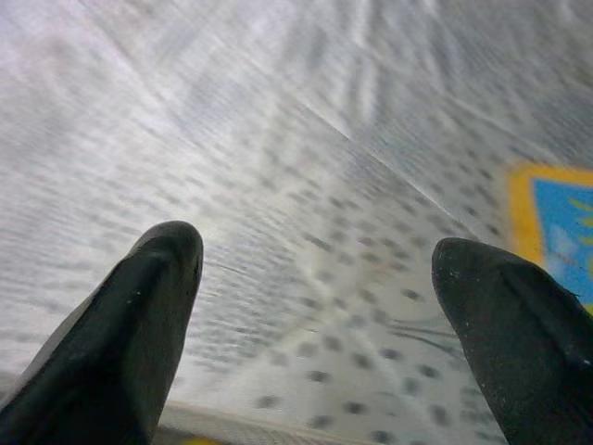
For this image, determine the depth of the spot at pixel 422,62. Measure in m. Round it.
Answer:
Around 0.32 metres.
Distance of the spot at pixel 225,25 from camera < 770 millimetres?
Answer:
yes
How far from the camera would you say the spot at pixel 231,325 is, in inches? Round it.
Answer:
That's 8 inches.
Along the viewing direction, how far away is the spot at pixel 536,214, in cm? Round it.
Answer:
It's roughly 22 centimetres from the lens.
